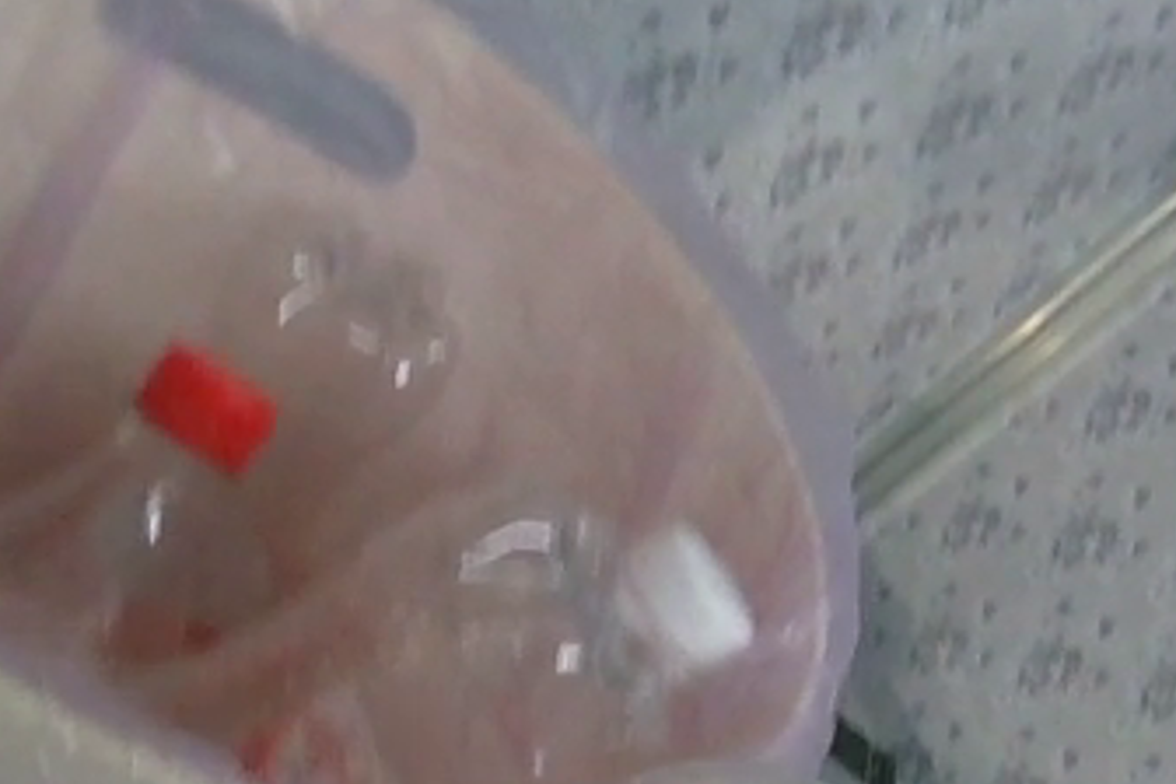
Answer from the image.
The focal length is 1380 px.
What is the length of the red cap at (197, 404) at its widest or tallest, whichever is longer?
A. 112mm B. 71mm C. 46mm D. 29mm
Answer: D. 29mm
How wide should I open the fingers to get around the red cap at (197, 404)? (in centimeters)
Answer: 2.0cm
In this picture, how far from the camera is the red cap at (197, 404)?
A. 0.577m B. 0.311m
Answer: B. 0.311m
